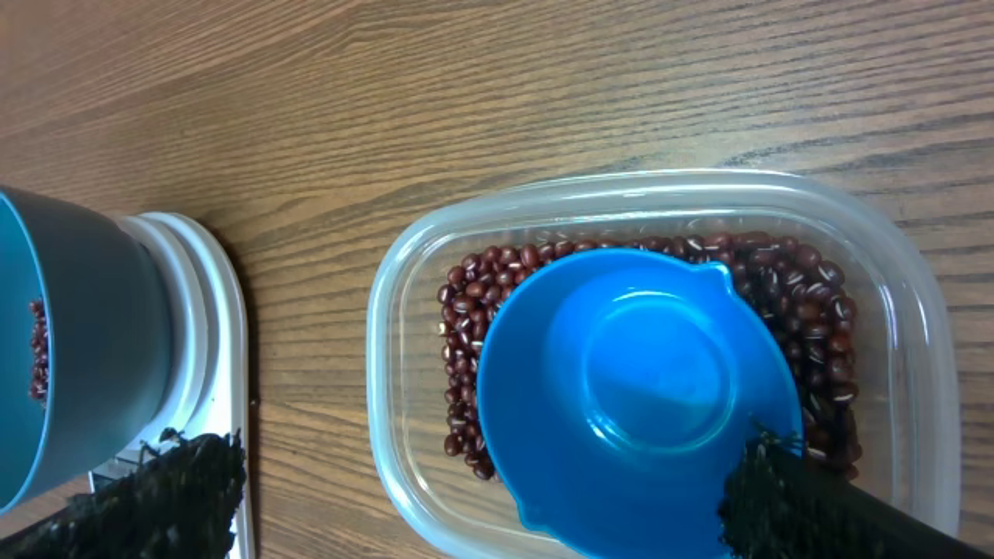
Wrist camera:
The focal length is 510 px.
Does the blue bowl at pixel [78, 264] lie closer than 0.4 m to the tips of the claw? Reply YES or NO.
YES
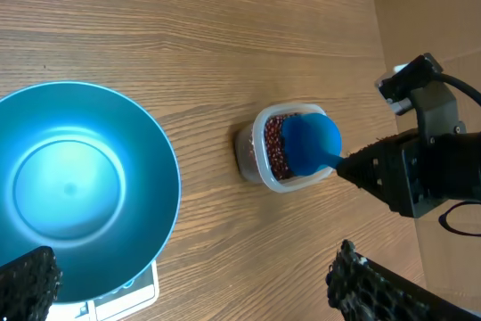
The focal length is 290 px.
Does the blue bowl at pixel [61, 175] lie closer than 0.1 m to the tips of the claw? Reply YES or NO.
NO
